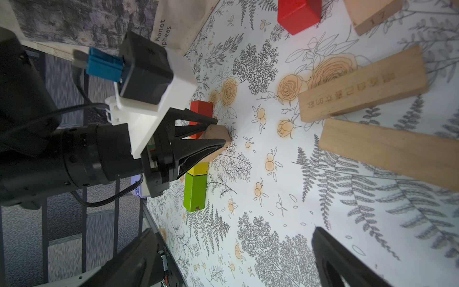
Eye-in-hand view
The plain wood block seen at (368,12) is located 16.6 cm from the end effector's fingertips.
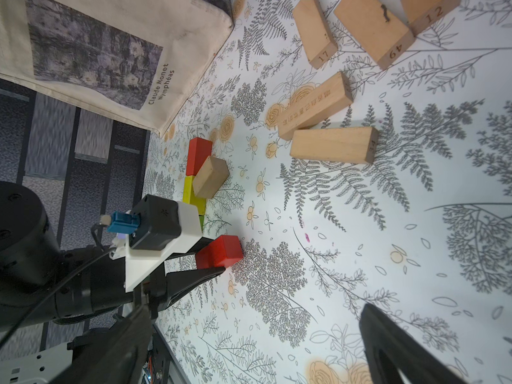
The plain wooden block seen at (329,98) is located 17.3 cm from the end effector's fingertips.
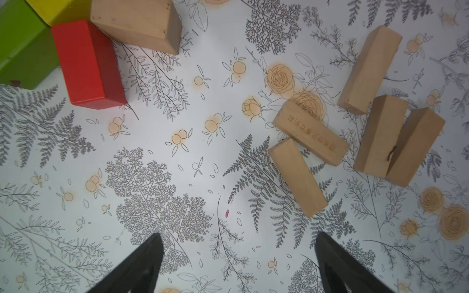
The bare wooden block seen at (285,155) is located 9.3 cm from the end effector's fingertips.
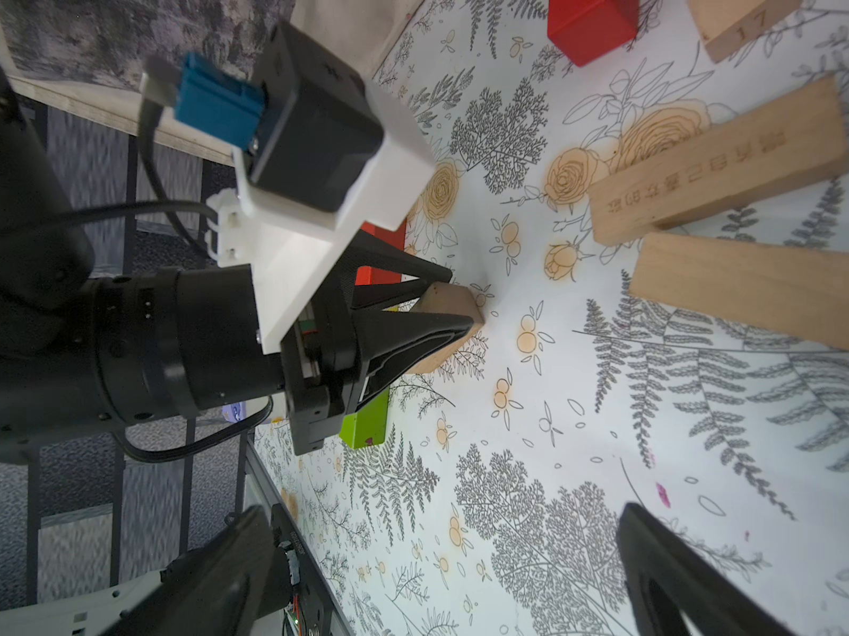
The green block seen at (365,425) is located 21.1 cm from the end effector's fingertips.
